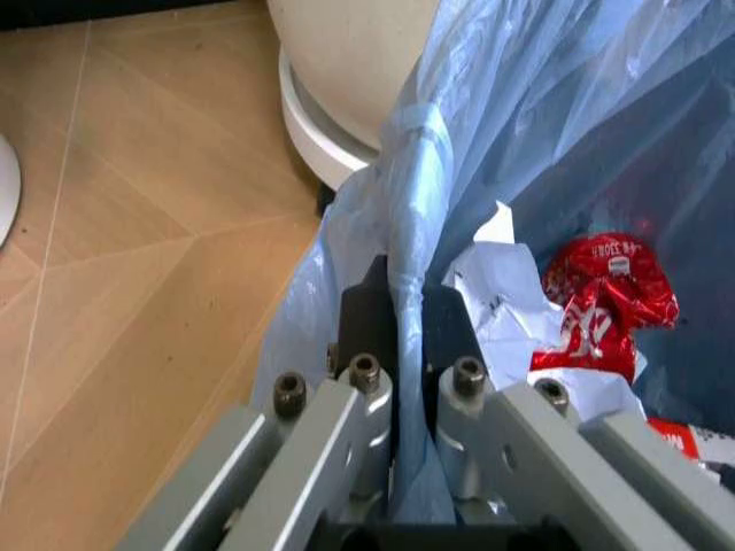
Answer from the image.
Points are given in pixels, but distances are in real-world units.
The direct distance between point column 480, row 257 and point column 77, row 70 works out to 31.9 in.
For the red wrapper at column 603, row 300 versus point column 226, row 41, the deeper object is point column 226, row 41.
Comparing point column 77, row 70 with point column 688, row 233, the object at greater depth is point column 77, row 70.
